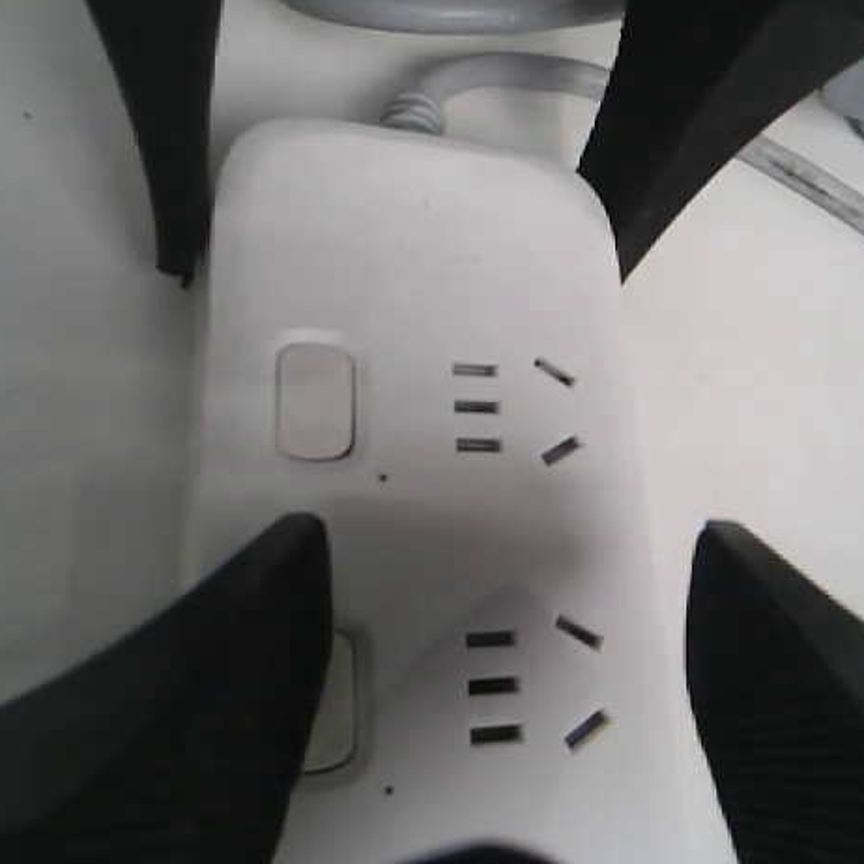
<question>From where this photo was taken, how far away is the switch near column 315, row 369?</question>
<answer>5.7in</answer>
